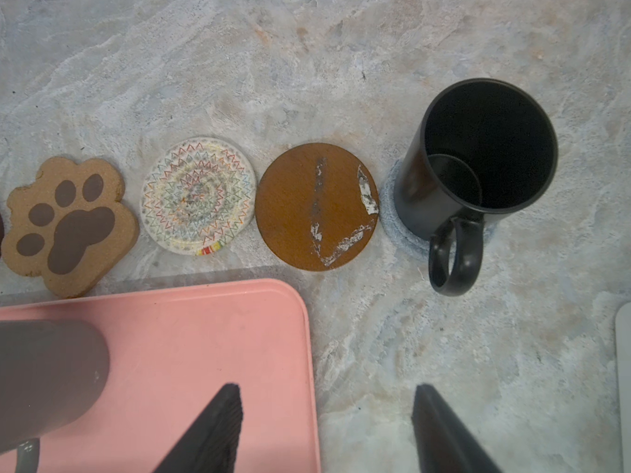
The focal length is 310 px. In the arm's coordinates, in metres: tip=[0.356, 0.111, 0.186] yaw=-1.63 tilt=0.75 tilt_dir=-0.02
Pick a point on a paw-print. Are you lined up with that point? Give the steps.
Paw-print: at (74, 232)
Going straight down, the gripper lands at: (332, 348)
Error right in the picture ≈ -0.229 m
Error up in the picture ≈ 0.095 m
Picture right, in the arm's axes = (cos(yaw), sin(yaw)) = (cos(-1.63), sin(-1.63)) = (-0.059, -0.998)
Picture up, in the arm's axes = (-sin(yaw), cos(yaw)) = (0.998, -0.059)
Move = error right × picture right + error up × picture up = -0.229 × (-0.059, -0.998) + 0.095 × (0.998, -0.059) = (0.108, 0.223) m
New position = tip + move = (0.356, 0.111) + (0.108, 0.223) = (0.464, 0.334) m
Distance to move = √(0.108² + 0.223²) = 0.248 m
Lined up (within 0.02 m)? 0.248 ≥ 0.02, so no
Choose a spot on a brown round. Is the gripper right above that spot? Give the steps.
Brown round: at (318, 195)
Going straight down, the gripper lands at: (332, 348)
Error right in the picture ≈ -0.010 m
Error up in the picture ≈ 0.120 m
Picture right, in the arm's axes = (cos(yaw), sin(yaw)) = (cos(-1.63), sin(-1.63)) = (-0.059, -0.998)
Picture up, in the arm's axes = (-sin(yaw), cos(yaw)) = (0.998, -0.059)
Move = error right × picture right + error up × picture up = -0.010 × (-0.059, -0.998) + 0.120 × (0.998, -0.059) = (0.120, 0.003) m
New position = tip + move = (0.356, 0.111) + (0.120, 0.003) = (0.476, 0.114) m
Distance to move = √(0.120² + 0.003²) = 0.120 m
Lined up (within 0.02 m)? 0.120 ≥ 0.02, so no
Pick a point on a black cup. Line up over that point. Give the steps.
Black cup: at (480, 162)
Going straight down, the gripper lands at: (332, 348)
Error right in the picture ≈ 0.126 m
Error up in the picture ≈ 0.138 m
Picture right, in the arm's axes = (cos(yaw), sin(yaw)) = (cos(-1.63), sin(-1.63)) = (-0.059, -0.998)
Picture up, in the arm's axes = (-sin(yaw), cos(yaw)) = (0.998, -0.059)
Move = error right × picture right + error up × picture up = 0.126 × (-0.059, -0.998) + 0.138 × (0.998, -0.059) = (0.130, -0.134) m
New position = tip + move = (0.356, 0.111) + (0.130, -0.134) = (0.486, -0.023) m
Distance to move = √(0.130² + (-0.134)²) = 0.187 m
Lined up already (within 0.02 m)? 0.187 ≥ 0.02, so no
